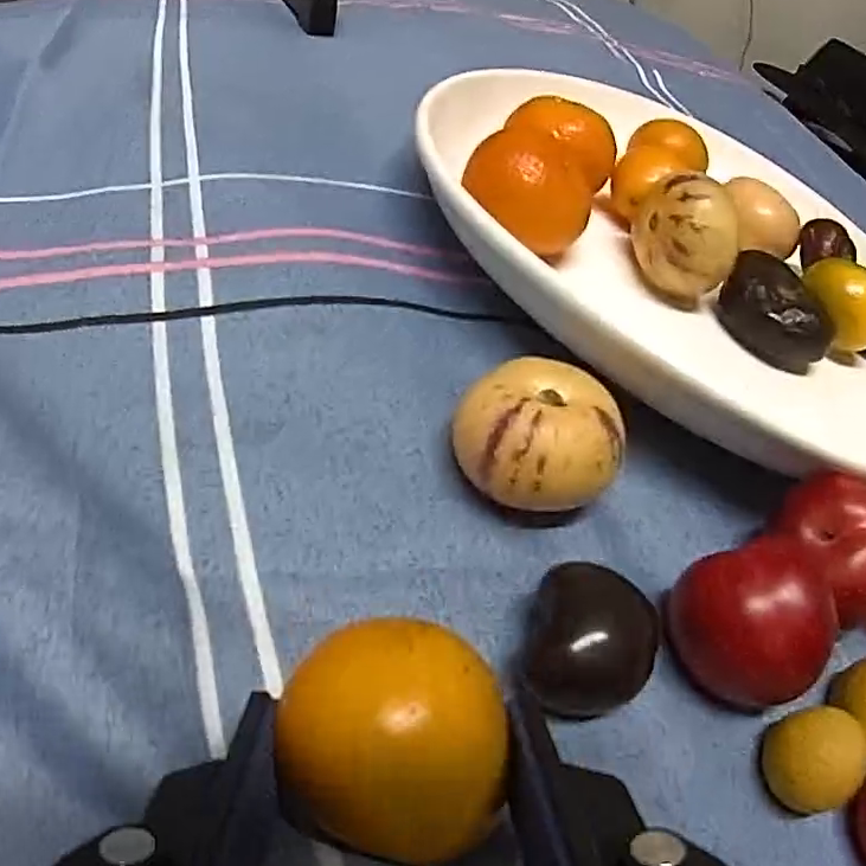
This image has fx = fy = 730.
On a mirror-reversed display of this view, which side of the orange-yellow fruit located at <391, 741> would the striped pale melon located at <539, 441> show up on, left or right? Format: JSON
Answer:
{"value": "left"}
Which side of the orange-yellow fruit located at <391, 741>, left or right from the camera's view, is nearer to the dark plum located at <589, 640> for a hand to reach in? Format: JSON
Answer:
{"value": "right"}
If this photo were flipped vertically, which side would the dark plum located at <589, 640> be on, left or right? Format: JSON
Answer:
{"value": "right"}
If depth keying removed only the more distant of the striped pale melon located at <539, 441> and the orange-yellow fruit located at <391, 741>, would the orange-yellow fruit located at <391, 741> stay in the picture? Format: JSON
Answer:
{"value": "yes"}
